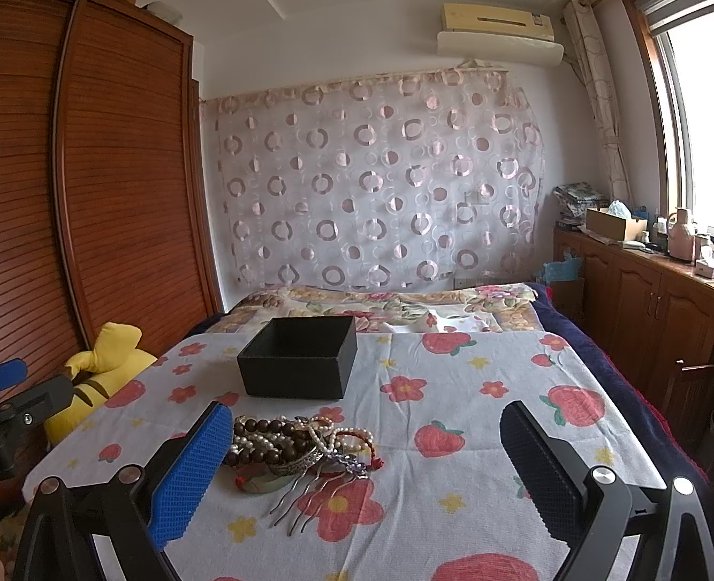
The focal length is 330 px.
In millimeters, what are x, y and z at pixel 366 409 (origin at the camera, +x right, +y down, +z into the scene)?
(10, 132, 350)

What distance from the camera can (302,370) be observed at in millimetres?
363

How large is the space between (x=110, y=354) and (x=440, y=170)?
201.8cm

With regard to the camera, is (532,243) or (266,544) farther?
(532,243)

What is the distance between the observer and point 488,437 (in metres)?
0.281

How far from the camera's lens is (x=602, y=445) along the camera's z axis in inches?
9.05

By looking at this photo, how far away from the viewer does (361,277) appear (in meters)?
2.288

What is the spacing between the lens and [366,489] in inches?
9.49

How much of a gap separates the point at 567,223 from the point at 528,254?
14.48 inches

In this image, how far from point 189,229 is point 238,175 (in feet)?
3.432

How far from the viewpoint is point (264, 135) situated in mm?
2072

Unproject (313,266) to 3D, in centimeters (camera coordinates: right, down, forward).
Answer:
(-30.6, -16.8, 230.6)

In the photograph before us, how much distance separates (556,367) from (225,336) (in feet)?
1.827

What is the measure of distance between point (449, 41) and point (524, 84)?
1.988 ft

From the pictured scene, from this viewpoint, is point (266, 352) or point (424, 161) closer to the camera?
point (266, 352)

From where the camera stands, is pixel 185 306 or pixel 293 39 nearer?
pixel 185 306

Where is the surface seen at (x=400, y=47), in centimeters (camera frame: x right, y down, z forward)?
(27.6, -166.6, 180.0)

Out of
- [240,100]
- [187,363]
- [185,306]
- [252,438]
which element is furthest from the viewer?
[240,100]

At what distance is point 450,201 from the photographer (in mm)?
2064

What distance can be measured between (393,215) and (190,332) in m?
1.453

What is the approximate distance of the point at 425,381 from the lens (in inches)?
15.31

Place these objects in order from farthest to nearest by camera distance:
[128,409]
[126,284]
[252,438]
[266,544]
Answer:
[126,284]
[128,409]
[252,438]
[266,544]

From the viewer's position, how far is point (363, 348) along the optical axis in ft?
1.610
